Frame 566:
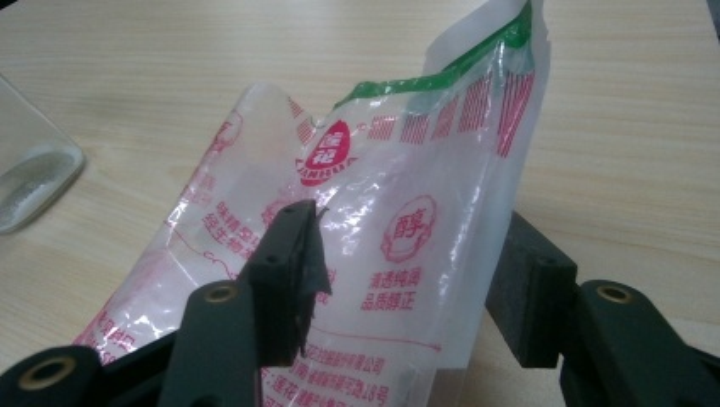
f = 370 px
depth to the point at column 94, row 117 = 282mm
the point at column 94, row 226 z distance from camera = 204mm
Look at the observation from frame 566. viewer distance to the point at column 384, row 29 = 277mm
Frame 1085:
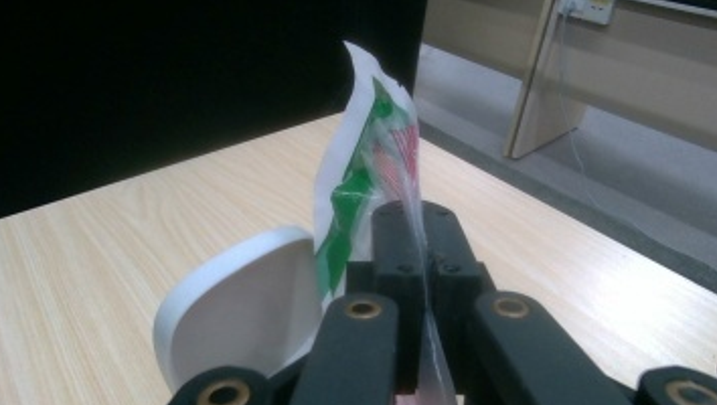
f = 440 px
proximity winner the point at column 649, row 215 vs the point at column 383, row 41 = the point at column 383, row 41
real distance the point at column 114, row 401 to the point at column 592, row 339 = 354mm
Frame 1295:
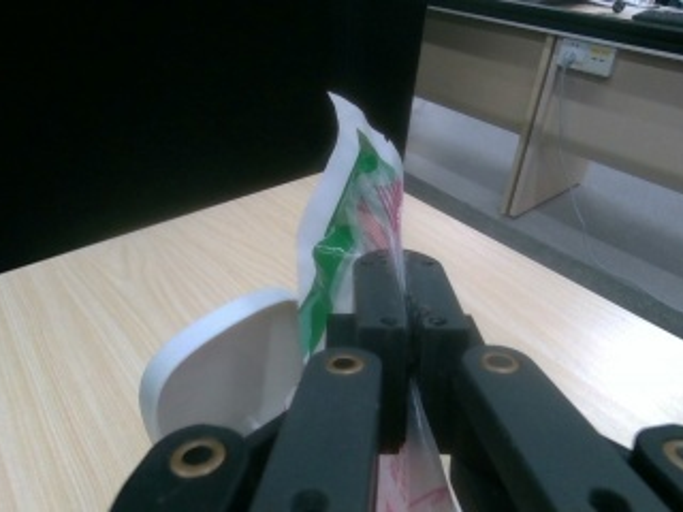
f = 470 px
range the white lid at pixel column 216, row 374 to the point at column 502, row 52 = 1848mm
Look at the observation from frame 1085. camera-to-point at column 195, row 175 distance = 506mm
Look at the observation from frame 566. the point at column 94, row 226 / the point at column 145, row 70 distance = 174mm
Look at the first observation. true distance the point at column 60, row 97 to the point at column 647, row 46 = 433mm
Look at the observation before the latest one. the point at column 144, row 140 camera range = 970mm
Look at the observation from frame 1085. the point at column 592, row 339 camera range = 347mm
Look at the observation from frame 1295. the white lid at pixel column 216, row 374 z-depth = 167mm
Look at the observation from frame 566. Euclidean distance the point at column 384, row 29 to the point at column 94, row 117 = 232mm
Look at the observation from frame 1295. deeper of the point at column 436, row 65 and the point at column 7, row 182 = the point at column 436, row 65
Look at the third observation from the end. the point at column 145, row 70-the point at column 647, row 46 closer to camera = the point at column 647, row 46
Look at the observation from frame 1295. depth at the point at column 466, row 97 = 1904mm
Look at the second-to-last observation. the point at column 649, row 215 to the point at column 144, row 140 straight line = 1787mm
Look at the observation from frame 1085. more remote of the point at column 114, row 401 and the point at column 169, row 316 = the point at column 114, row 401
